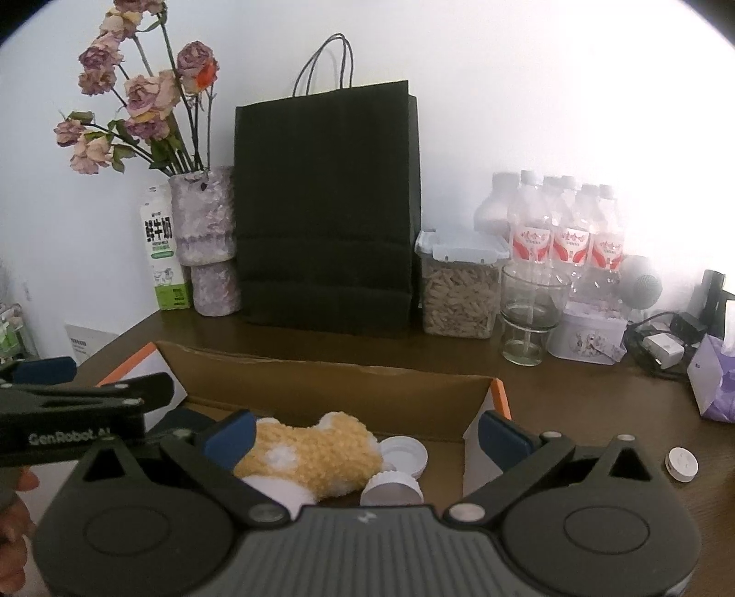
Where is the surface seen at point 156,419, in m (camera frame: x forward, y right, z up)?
(0.282, -0.209, -0.088)

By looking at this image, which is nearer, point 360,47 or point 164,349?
point 164,349

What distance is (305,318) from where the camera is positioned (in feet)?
1.583

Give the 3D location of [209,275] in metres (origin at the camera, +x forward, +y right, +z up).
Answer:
(0.506, -0.258, 0.089)

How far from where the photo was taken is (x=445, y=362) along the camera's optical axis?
0.405 m

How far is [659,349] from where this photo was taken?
0.356 meters

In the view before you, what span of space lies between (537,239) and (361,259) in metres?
0.240

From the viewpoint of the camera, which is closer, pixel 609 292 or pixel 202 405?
pixel 202 405

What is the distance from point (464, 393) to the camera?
25.7 centimetres

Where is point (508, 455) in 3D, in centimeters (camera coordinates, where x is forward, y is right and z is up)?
(10.2, 4.6, -4.1)

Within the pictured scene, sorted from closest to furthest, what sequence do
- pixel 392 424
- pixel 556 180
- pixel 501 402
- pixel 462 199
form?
pixel 501 402, pixel 392 424, pixel 556 180, pixel 462 199

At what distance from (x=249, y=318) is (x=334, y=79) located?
401 millimetres

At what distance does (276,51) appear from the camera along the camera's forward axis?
0.406 meters

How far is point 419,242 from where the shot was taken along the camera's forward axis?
0.414 m

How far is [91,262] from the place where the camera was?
723 millimetres

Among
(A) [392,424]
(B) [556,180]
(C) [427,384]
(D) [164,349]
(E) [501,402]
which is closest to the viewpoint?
(E) [501,402]

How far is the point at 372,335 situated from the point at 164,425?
0.952 feet

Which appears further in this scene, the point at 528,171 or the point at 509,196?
the point at 509,196

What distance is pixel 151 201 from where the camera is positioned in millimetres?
488

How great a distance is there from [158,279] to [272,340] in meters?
0.290

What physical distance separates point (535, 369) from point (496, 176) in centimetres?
28.0

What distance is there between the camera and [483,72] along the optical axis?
1.203 ft

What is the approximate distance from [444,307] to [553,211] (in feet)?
0.696
